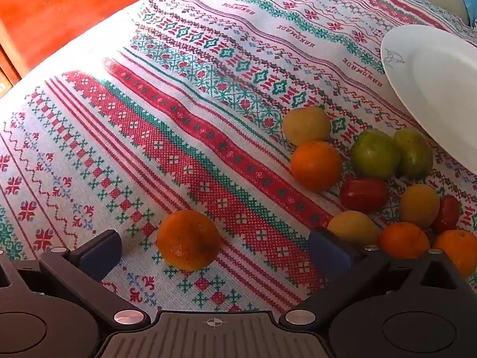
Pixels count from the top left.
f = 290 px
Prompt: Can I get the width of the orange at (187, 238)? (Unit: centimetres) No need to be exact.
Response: 3 cm

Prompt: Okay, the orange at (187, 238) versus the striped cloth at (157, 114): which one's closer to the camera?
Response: the orange

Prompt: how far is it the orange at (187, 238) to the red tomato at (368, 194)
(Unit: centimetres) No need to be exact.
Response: 10 cm

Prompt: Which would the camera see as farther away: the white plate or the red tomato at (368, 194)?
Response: the white plate

